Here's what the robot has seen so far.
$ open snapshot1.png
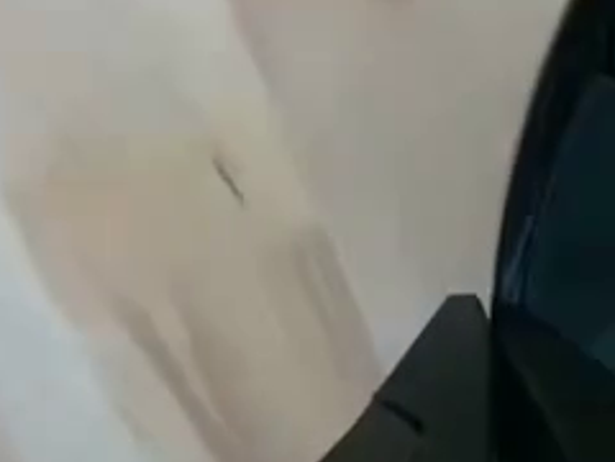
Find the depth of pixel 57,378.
Approximately 142 millimeters
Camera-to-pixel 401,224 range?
Approximately 136 millimeters
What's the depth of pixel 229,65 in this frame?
Approximately 129 millimeters
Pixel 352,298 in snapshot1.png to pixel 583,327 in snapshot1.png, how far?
Approximately 39 millimeters
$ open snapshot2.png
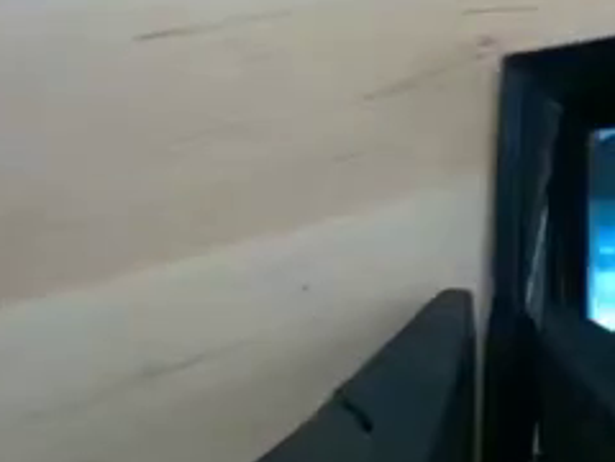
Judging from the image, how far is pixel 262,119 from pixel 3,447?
Approximately 45 millimeters
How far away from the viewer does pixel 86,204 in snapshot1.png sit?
Approximately 134 millimeters
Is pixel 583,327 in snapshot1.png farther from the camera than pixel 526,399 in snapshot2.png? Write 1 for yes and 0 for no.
1
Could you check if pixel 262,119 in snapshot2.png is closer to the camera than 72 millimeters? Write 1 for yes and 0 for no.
0
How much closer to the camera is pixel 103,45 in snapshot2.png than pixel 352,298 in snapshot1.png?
42 millimeters
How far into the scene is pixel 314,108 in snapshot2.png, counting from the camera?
Approximately 105 millimeters
